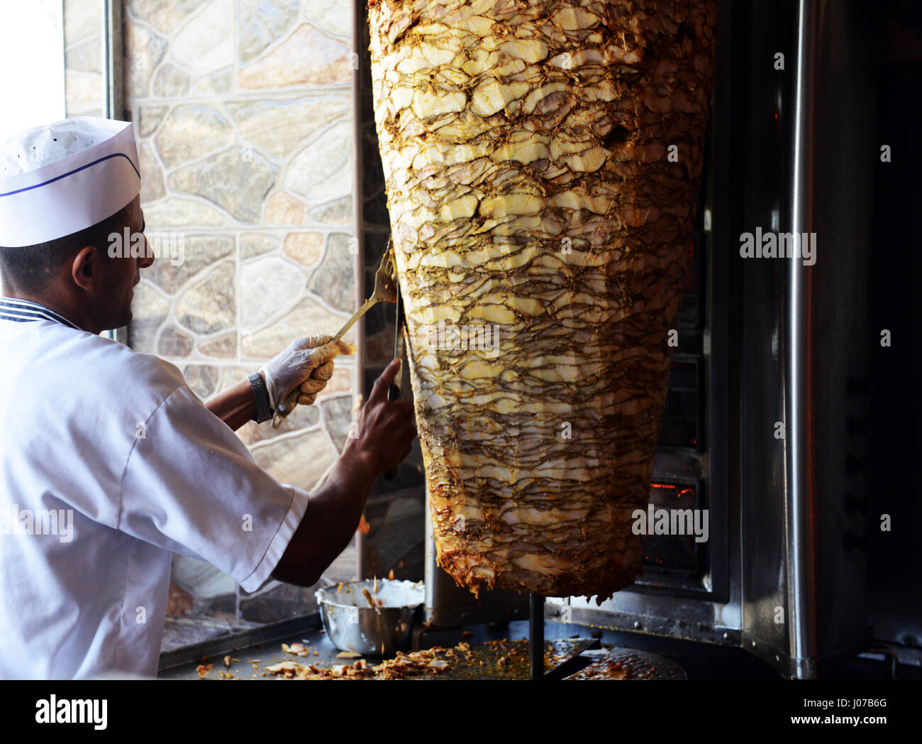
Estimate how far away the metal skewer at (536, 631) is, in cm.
164.2
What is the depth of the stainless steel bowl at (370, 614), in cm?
204.7
